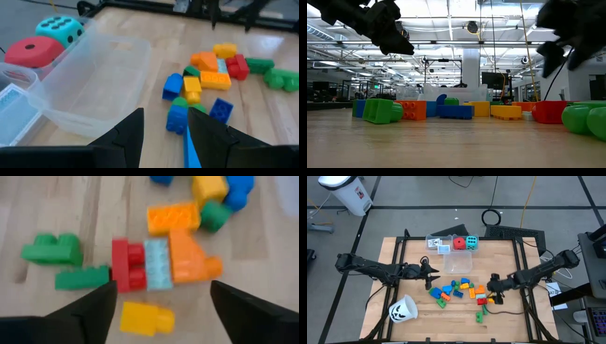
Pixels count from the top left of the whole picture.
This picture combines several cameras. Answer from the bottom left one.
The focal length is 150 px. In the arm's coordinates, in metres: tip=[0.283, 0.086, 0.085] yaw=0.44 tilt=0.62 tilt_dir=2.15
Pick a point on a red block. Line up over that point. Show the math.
Red block: pixel (126, 267)
Where the gripper would land: (166, 292)
Gap right in the picture ≈ -0.046 m
Gap up in the picture ≈ 0.027 m
Picture right, in the arm's axes = (cos(yaw), sin(yaw)) = (cos(0.44), sin(0.44)) = (0.905, 0.426)
Picture up, in the arm's axes = (-sin(yaw), cos(yaw)) = (-0.426, 0.905)
Move = gap right × picture right + gap up × picture up = -0.046 × (0.905, 0.426) + 0.027 × (-0.426, 0.905) = (-0.053, 0.005) m
New position = tip + move = (0.283, 0.086) + (-0.053, 0.005) = (0.230, 0.091) m
Distance to move = √((-0.053)² + 0.005²) = 0.053 m
Lined up before the move (within 0.02 m)? 0.053 ≥ 0.02, so no
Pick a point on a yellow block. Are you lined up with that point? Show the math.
Yellow block: pixel (147, 318)
Where the gripper would land: (166, 292)
Gap right in the picture ≈ -0.022 m
Gap up in the picture ≈ -0.030 m
Picture right, in the arm's axes = (cos(yaw), sin(yaw)) = (cos(0.44), sin(0.44)) = (0.905, 0.426)
Picture up, in the arm's axes = (-sin(yaw), cos(yaw)) = (-0.426, 0.905)
Move = gap right × picture right + gap up × picture up = -0.022 × (0.905, 0.426) + (-0.030) × (-0.426, 0.905) = (-0.007, -0.037) m
New position = tip + move = (0.283, 0.086) + (-0.007, -0.037) = (0.276, 0.049) m
Distance to move = √((-0.007)² + (-0.037)²) = 0.038 m
Lined up (within 0.02 m)? 0.038 ≥ 0.02, so no
